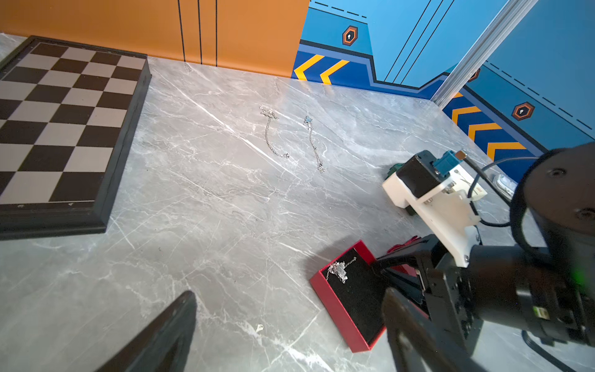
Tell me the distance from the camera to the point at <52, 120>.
0.251 meters
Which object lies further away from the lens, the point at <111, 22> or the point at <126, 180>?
the point at <111, 22>
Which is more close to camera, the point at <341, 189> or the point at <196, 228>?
the point at <196, 228>
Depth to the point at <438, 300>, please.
0.167 meters
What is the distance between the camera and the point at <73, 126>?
0.254 meters
